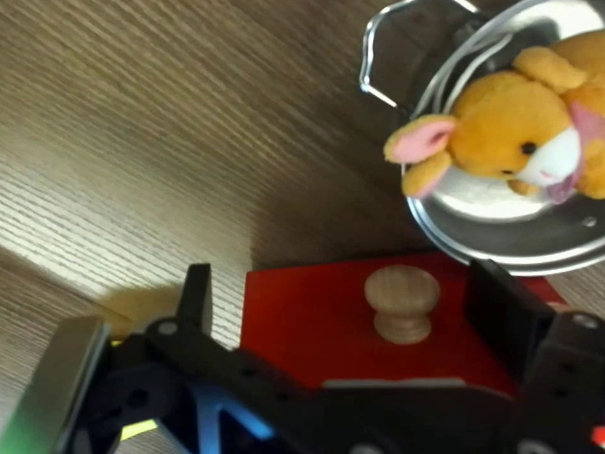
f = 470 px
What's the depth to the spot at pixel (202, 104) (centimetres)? 17.3 cm
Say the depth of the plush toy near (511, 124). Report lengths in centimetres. 13.6 cm
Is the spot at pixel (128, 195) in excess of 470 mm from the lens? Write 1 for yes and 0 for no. 0
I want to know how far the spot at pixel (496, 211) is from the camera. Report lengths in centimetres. 18.0 cm
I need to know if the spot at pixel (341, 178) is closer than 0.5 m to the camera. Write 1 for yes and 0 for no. 1
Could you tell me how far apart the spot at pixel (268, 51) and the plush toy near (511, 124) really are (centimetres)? 8.2 cm
